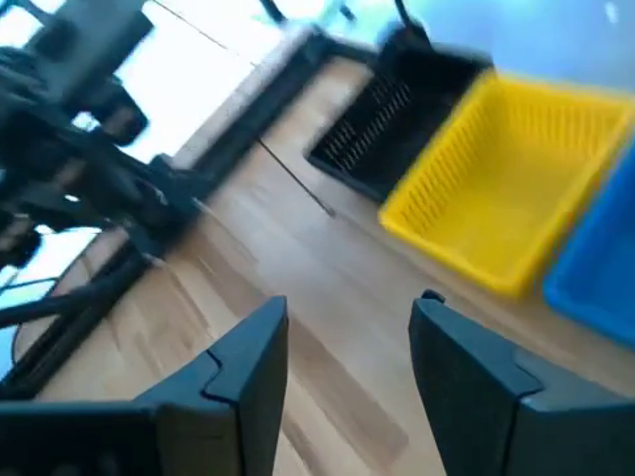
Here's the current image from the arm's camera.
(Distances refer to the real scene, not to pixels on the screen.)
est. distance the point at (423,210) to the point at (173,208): 40.8cm
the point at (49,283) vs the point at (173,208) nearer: the point at (173,208)
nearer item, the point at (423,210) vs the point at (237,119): the point at (423,210)
